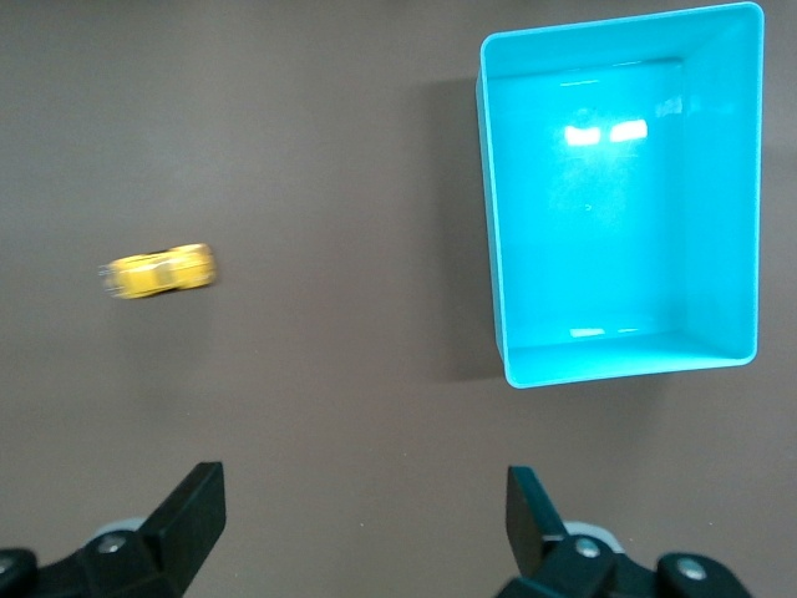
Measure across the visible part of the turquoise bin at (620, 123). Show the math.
Physical size ≈ 24.3 cm
Edge pixels: (486, 206), (758, 185)
Size in the image = √((758 − 486)² + (206 − 185)²) = 273 px
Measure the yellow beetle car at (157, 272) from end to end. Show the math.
Physical size ≈ 13.2 cm
Edge pixels: (104, 283), (213, 261)
Size in the image = √((213 − 104)² + (283 − 261)²) = 111 px
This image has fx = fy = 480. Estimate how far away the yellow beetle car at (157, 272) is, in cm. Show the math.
Distance = focal length × physical size / size in the image = 480 × 13.2 / 111 = 57.1 cm
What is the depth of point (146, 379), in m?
0.574
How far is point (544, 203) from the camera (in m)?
0.531
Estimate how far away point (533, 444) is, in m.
0.582
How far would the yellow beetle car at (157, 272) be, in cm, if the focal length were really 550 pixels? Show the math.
Distance = focal length × physical size / size in the image = 550 × 13.2 / 111 = 65.4 cm
